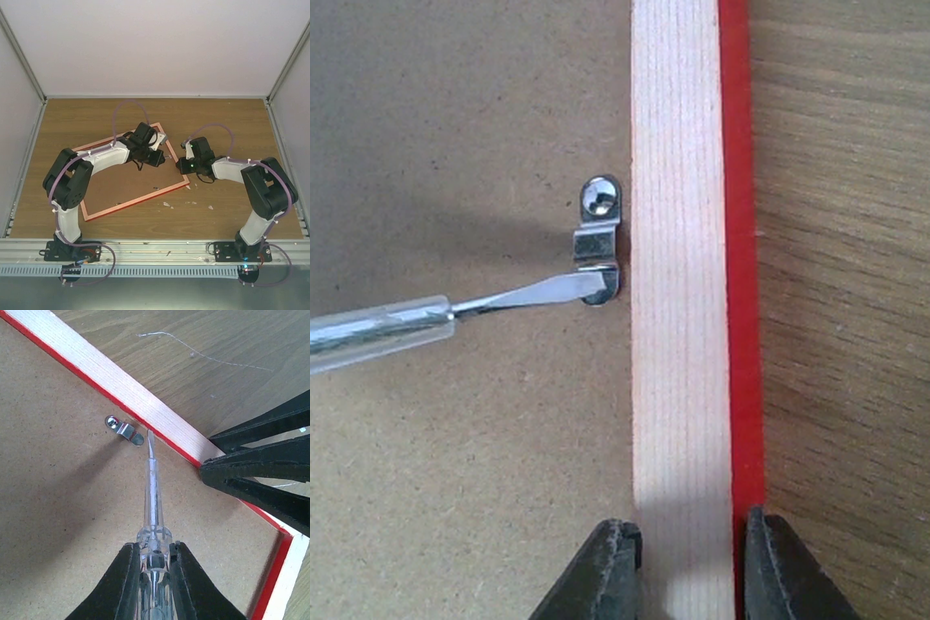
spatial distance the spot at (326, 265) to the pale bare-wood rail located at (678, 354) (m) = 0.084
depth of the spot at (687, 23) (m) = 0.101
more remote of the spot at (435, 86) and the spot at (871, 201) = spot at (435, 86)
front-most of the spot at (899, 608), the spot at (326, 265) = spot at (899, 608)
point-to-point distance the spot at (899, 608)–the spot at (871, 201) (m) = 0.065
